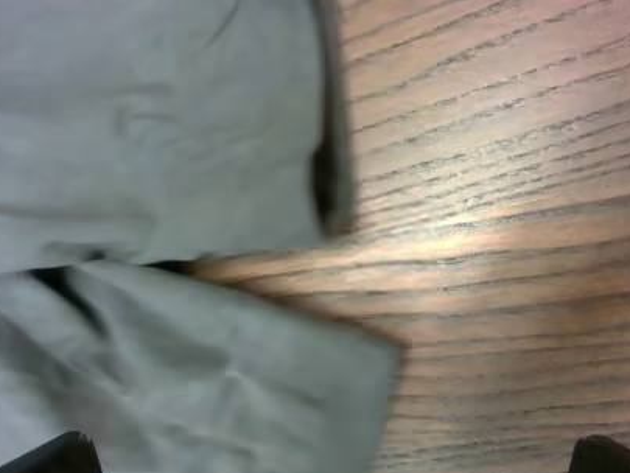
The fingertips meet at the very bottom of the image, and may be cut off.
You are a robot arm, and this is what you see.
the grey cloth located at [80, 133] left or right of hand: Left
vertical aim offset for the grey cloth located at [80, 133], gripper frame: Up 40 mm
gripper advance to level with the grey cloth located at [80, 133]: 136 mm
